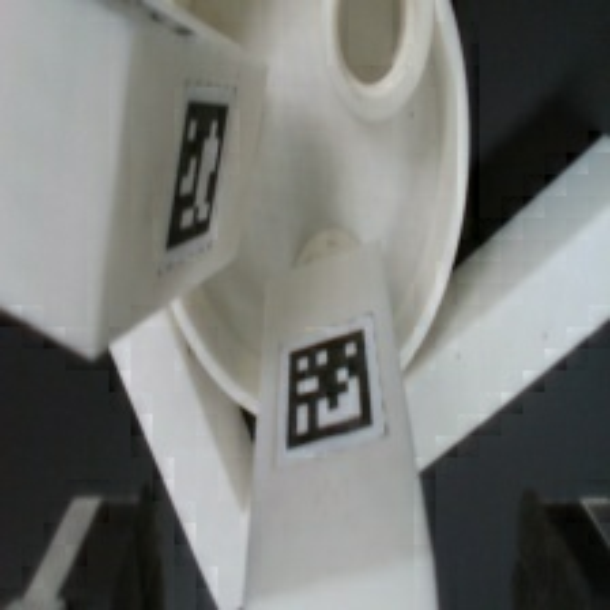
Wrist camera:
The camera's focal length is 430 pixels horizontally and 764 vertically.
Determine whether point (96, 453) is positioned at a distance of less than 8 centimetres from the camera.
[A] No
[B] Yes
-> A
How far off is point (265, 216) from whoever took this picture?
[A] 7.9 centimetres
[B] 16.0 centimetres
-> B
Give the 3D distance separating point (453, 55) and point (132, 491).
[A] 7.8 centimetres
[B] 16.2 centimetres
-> B
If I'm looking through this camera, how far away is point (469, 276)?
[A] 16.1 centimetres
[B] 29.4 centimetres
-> A
